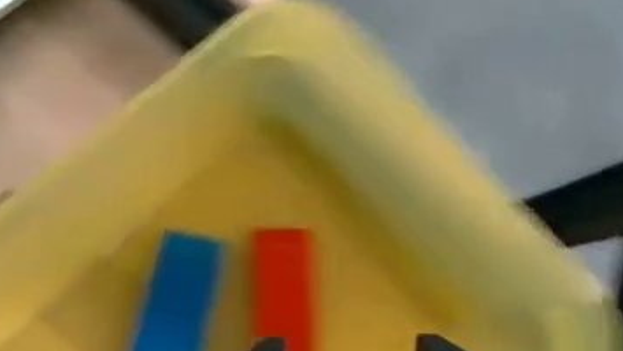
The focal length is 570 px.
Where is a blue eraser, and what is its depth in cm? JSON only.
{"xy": [172, 311], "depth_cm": 17.3}
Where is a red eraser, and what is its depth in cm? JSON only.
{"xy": [285, 300], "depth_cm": 18.0}
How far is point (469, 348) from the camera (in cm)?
20.1
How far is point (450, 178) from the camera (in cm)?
16.9
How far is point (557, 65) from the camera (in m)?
1.273
